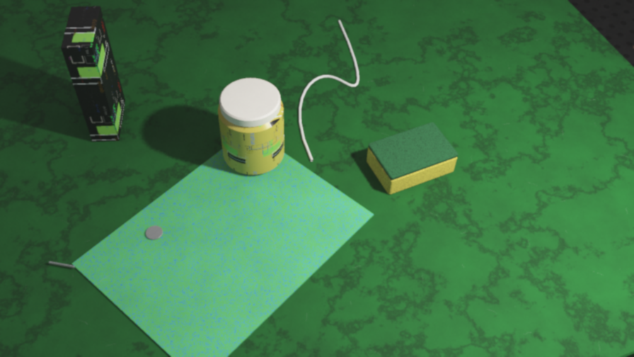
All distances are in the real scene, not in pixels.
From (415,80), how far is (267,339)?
48.6 cm

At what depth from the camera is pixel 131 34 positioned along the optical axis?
3.704ft

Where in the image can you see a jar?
[251, 126]

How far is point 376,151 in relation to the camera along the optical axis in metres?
0.928

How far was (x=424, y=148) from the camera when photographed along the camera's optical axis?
36.77 inches

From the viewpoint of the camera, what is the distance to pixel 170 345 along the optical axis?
78.2 cm

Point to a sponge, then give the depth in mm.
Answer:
(411, 157), 923 mm

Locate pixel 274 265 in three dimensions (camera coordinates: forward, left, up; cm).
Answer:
(85.1, 5.3, -10.7)

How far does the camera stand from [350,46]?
111.6 centimetres

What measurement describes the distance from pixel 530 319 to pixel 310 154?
1.184 feet

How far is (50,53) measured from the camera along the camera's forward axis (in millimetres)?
1095

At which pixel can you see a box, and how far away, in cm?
(94, 72), 88.0 cm

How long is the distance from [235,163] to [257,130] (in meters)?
0.074

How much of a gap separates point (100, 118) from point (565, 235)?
0.636 m

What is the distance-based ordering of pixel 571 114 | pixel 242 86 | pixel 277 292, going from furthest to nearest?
pixel 571 114 → pixel 242 86 → pixel 277 292

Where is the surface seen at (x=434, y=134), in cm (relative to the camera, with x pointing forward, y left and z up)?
(95.0, -16.2, 6.0)

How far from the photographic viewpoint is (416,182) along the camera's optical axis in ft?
3.063

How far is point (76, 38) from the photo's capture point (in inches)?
33.73

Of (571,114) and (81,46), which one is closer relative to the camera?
(81,46)

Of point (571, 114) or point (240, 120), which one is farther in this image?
point (571, 114)
